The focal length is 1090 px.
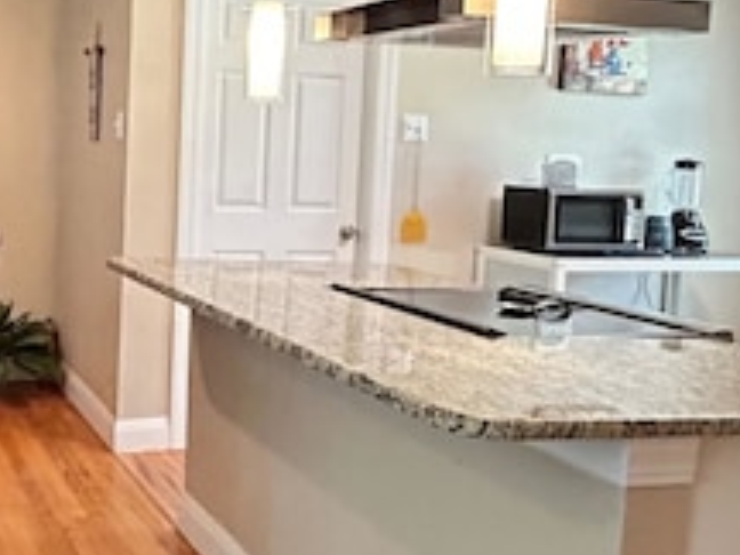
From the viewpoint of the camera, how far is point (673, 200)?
5.52m

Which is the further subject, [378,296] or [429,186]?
[429,186]

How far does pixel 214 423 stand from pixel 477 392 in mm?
1598

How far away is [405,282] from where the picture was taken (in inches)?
124

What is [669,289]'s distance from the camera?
5435mm

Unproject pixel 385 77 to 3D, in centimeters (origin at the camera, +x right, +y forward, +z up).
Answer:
(5, 470, 85)

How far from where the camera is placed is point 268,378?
2.88 m

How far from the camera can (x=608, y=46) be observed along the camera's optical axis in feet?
17.1

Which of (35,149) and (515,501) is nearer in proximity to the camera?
(515,501)

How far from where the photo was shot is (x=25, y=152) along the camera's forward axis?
16.7 ft

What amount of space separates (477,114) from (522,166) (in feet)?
1.08

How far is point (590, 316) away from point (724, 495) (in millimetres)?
887

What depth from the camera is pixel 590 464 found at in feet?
5.98

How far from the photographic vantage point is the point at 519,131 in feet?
16.9

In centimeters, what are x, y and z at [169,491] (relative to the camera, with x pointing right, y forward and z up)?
(-71, 383, -76)

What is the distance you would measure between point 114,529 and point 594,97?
3065 millimetres

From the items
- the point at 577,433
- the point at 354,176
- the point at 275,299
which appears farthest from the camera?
the point at 354,176

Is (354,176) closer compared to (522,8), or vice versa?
(522,8)

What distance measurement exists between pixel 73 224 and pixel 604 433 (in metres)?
3.70

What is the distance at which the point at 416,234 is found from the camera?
489cm

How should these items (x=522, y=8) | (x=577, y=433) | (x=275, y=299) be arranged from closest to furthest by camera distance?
(x=577, y=433) → (x=522, y=8) → (x=275, y=299)

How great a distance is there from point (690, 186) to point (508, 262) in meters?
1.09

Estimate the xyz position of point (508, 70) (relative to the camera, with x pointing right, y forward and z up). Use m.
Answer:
(0.24, 2.06, 0.38)
